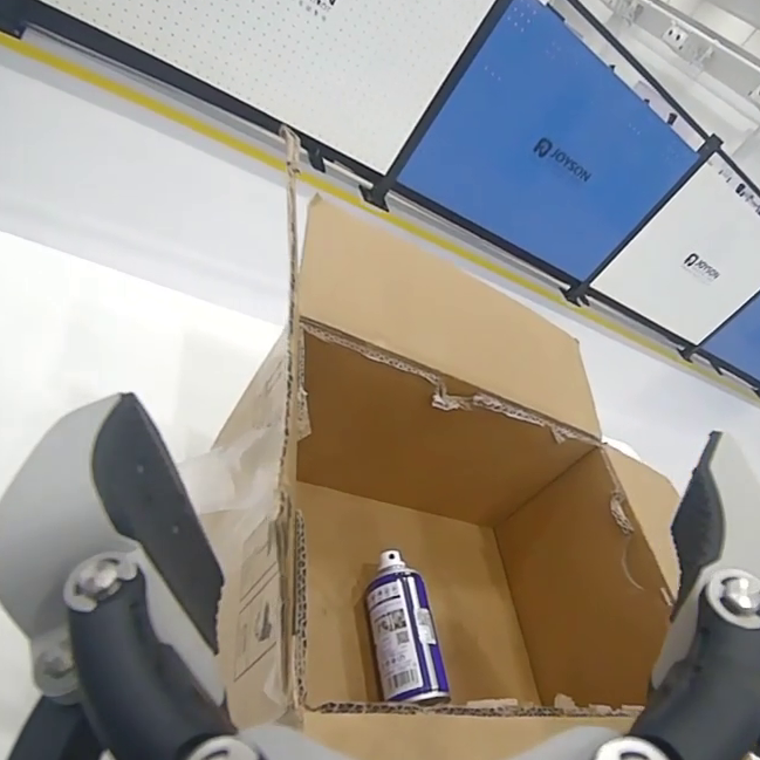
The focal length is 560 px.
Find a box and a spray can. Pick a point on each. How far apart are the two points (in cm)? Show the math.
Box: at (417, 315), depth ≈ 42.6 cm
Spray can: at (408, 623), depth ≈ 38.8 cm
Difference in the image plane ≈ 22.1 cm
Depth difference = 42.6 - 38.8 = 3.8 cm
Distance = √(difference in the image plane² + depth difference²) = √(22.1² + 3.8²) = 22.4 cm
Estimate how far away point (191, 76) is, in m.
2.10
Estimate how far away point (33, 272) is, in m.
0.46
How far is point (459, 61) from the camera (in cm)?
227.9
